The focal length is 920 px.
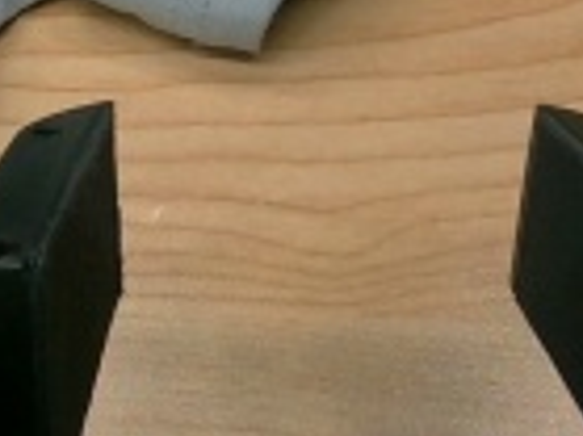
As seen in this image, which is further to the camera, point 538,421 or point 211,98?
point 211,98

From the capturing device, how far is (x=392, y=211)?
148 millimetres

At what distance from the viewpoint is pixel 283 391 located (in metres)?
0.131

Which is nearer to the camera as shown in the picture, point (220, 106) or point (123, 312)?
point (123, 312)

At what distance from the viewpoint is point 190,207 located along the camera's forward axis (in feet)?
0.495

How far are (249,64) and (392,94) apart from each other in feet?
0.090

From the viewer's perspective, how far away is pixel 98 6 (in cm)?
18.4

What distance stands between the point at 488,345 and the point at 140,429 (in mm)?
50

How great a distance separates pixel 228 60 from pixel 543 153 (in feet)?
0.280

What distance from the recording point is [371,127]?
0.521ft

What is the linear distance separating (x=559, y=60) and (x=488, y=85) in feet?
0.048

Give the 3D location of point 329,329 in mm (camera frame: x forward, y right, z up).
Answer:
(136, 5, -16)

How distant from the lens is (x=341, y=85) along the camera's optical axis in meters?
0.166

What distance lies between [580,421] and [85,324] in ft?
0.238

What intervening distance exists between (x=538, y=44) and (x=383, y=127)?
0.036m

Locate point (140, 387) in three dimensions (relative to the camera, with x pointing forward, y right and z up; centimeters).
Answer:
(13.2, -2.2, -2.4)

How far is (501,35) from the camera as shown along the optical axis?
0.561 ft

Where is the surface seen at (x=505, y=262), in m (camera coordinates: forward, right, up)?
(0.142, 0.032, -0.006)

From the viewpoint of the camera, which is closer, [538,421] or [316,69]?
[538,421]

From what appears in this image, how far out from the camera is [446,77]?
165mm

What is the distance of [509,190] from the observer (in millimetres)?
150
